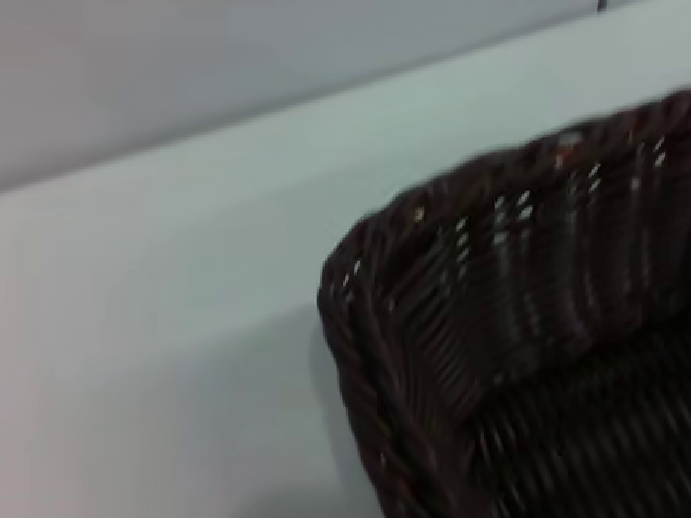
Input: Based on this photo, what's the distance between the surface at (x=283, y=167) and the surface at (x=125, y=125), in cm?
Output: 8.1 centimetres.
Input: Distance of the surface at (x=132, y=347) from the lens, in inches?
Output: 16.3 inches.
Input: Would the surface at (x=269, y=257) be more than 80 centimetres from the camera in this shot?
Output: No.
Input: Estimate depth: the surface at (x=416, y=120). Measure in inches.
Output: 18.2 inches.
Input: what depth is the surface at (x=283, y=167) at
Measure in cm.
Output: 45.8 centimetres.
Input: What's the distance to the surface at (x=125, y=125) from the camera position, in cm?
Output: 46.2 centimetres.
